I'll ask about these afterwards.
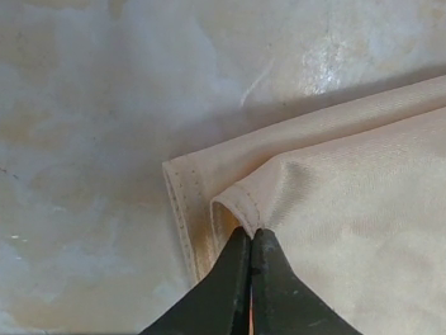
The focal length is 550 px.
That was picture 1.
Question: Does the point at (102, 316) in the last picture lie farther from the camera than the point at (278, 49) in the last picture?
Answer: Yes.

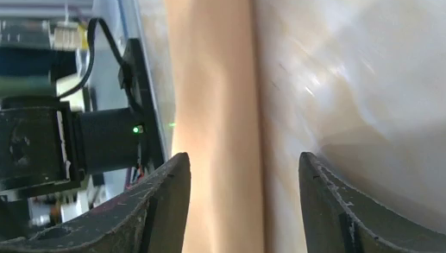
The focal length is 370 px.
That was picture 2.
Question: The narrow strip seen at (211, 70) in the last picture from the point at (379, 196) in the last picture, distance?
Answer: 9.5 centimeters.

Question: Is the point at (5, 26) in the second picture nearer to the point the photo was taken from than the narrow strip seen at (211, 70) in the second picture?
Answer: No.

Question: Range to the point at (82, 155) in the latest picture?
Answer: 35.7 centimeters.

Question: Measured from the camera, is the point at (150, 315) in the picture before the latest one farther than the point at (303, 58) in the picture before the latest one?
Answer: Yes.

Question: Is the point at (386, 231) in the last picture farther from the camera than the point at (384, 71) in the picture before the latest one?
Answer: No.

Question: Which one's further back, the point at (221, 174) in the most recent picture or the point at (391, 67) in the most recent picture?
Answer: The point at (221, 174) in the most recent picture.

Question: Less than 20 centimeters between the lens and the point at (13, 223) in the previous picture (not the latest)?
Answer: Yes.

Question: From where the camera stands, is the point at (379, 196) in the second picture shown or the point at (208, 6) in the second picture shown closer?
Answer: The point at (379, 196) in the second picture shown.

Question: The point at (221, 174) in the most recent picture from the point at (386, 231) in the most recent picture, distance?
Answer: 11.0 centimeters.

